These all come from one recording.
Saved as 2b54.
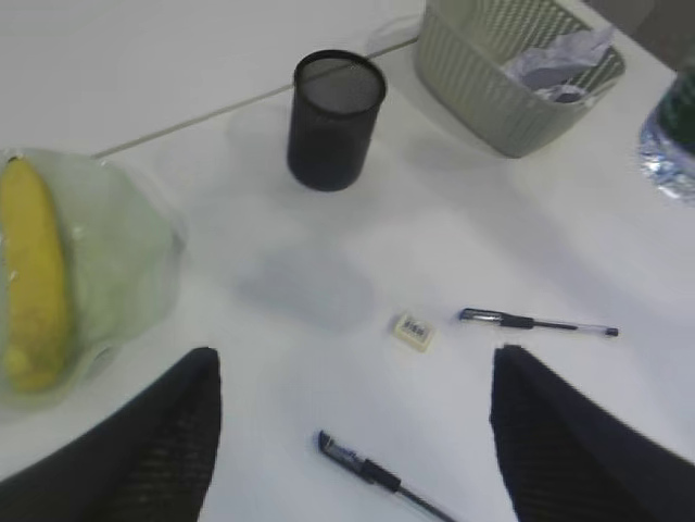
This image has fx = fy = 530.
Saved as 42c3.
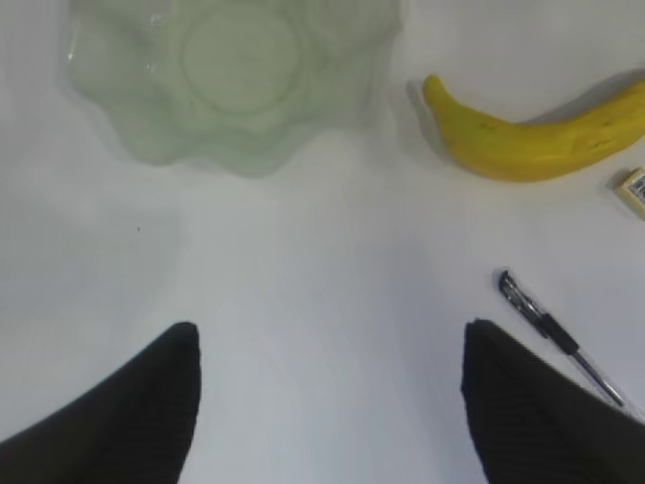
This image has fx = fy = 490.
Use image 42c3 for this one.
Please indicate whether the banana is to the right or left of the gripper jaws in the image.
Right
